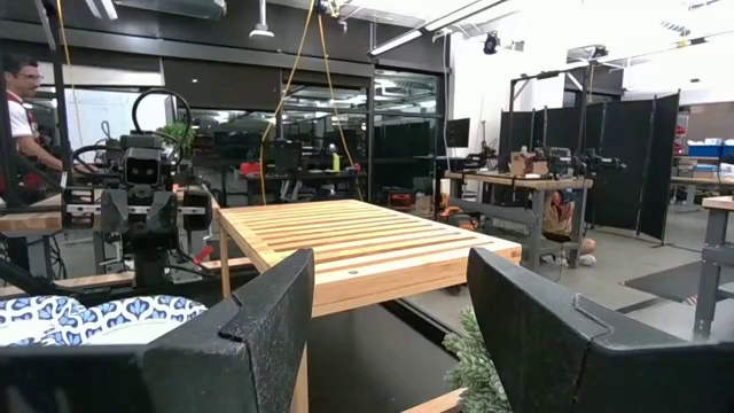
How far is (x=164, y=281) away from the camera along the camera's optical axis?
2.233ft

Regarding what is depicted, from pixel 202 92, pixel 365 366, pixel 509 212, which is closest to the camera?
pixel 365 366

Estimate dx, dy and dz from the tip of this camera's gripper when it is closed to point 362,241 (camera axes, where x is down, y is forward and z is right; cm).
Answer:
(1.8, 28.9, -1.2)

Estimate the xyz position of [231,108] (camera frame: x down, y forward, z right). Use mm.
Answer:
(-1015, 3840, -1368)

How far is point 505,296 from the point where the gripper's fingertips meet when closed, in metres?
0.034

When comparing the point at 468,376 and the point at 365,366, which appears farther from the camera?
the point at 365,366

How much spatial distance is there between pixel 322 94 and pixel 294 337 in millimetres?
4408

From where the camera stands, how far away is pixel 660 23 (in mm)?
3807

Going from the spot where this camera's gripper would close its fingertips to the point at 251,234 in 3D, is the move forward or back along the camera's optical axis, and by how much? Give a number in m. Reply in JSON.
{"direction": "forward", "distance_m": 0.323}

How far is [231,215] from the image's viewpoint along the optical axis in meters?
0.567

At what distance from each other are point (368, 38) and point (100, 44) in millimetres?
2677

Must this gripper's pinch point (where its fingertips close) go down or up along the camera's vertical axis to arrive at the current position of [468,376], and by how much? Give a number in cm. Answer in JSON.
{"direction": "down", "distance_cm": 11.7}

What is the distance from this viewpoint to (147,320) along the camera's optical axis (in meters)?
0.529

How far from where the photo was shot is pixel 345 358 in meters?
0.482

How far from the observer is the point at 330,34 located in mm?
4170

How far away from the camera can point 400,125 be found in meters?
4.792

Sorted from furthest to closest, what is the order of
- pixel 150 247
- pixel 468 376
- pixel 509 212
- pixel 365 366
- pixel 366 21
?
pixel 366 21
pixel 509 212
pixel 150 247
pixel 365 366
pixel 468 376

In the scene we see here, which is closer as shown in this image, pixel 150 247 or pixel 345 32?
pixel 150 247

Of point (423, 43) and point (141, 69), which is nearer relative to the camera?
point (141, 69)

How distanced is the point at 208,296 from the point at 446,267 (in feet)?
1.696

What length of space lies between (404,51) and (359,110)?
962 mm

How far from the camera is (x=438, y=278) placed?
13.06 inches

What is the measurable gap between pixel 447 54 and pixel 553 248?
9.606 feet

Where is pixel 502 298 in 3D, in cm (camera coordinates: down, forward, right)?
(2.1, 8.4, 3.1)

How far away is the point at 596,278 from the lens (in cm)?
302.3

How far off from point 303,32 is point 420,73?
5.216 feet

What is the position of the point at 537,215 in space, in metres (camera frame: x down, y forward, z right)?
(0.063, 2.972, 1.379)
